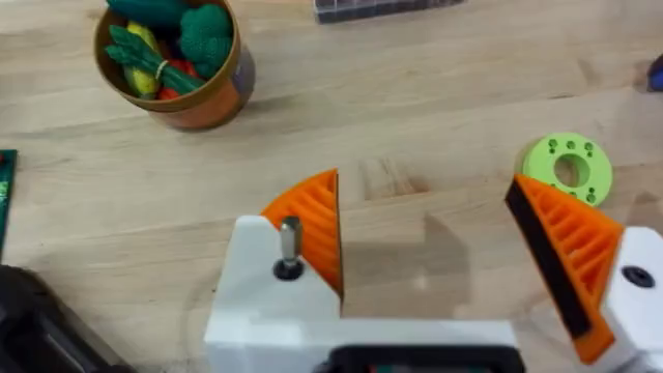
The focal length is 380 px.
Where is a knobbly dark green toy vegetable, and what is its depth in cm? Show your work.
Pixel: (205, 41)
Edges: (180, 41), (231, 41)
Apparent span = 231 - 180 = 51 px
True span ~ 4.0 cm
Distance from the camera = focal length * true span / apparent span = 380 * 4.0 / 51 = 29.8 cm
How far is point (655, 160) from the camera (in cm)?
37.3
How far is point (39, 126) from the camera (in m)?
0.375
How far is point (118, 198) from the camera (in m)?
0.364
